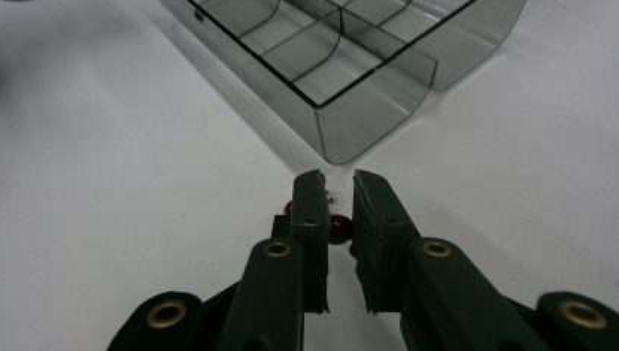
Of the bead at column 337, row 229 and pixel column 185, row 17, which sits deeper in the scene? pixel column 185, row 17
How far into the scene is pixel column 546, row 263, counting from the camera? (in cm) Digits only. 11.0
Which one is more distant from the lens: pixel column 555, row 232 or pixel column 88, row 169? pixel column 88, row 169
